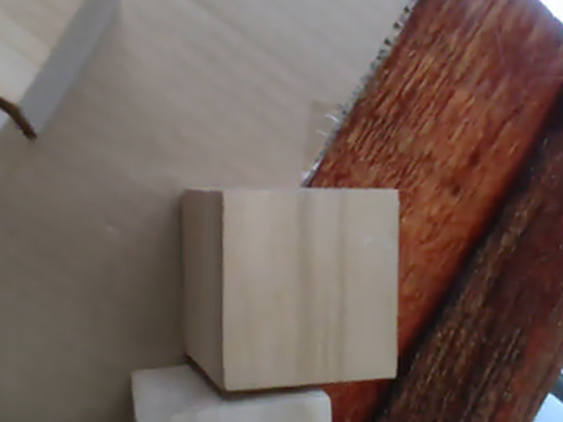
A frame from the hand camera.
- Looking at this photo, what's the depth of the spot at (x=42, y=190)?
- Depth: 10.5 inches.
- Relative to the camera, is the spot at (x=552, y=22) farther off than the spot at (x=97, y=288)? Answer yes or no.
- yes
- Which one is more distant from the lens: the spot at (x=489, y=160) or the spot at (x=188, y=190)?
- The spot at (x=489, y=160) is the farther one.
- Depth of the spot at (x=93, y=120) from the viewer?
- The spot at (x=93, y=120) sits about 10.7 inches away.
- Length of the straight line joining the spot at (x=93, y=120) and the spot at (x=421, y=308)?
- Somewhere around 5.8 inches.
